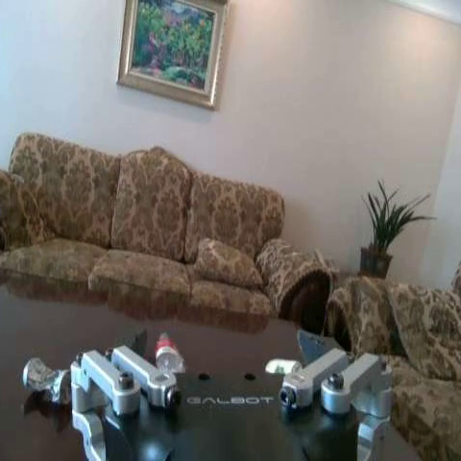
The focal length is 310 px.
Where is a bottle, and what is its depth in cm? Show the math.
Position in the image: (165, 345)
Edge pixels: (155, 355), (179, 351)
Apparent span = √((179 − 155)² + (355 − 351)²) = 24 px
Actual span ≈ 7.2 cm
Distance from the camera = focal length × actual span ÷ apparent span = 310 × 7.2 ÷ 24 = 93.0 cm
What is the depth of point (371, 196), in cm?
268.8
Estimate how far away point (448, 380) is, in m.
1.387
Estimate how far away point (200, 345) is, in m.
1.120
